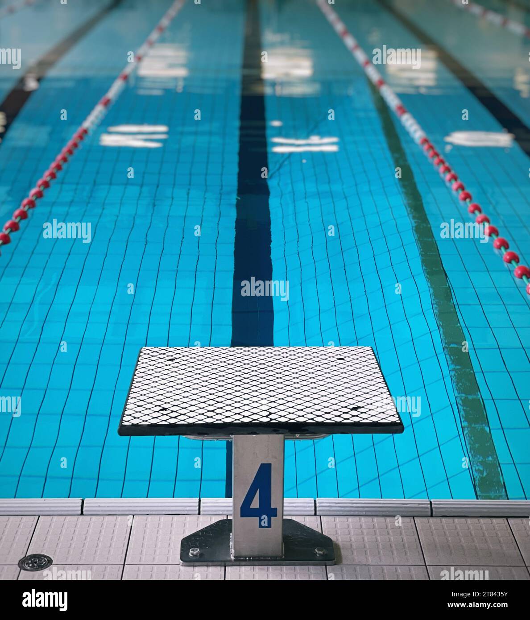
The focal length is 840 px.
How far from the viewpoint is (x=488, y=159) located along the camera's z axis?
5977 mm

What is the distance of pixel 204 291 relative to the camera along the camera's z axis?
4270 millimetres

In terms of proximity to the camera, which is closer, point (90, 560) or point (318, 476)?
point (90, 560)

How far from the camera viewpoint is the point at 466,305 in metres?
4.06

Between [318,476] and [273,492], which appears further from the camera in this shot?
[318,476]

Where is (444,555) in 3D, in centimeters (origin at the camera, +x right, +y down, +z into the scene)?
(53, 72, 248)

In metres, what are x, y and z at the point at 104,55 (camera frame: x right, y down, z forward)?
(-1.74, -2.75, 9.12)

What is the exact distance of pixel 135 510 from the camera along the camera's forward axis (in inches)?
104

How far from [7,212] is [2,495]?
8.23 feet

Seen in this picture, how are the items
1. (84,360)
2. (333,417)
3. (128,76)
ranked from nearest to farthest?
(333,417)
(84,360)
(128,76)

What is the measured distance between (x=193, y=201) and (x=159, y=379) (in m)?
2.98

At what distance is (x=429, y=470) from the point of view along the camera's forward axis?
10.1 ft

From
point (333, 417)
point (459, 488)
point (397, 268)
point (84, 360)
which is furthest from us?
point (397, 268)

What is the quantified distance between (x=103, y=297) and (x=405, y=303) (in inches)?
58.6

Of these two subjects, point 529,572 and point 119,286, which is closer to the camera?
point 529,572

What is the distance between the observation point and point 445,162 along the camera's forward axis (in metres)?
5.82

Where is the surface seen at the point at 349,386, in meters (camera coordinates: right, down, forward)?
(0.23, 0.21, 2.34)

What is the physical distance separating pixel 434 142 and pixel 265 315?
2.81 m

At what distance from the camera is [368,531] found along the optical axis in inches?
102

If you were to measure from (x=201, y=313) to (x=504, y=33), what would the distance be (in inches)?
331

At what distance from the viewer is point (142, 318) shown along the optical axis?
4.04 metres

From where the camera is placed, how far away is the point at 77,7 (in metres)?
12.7
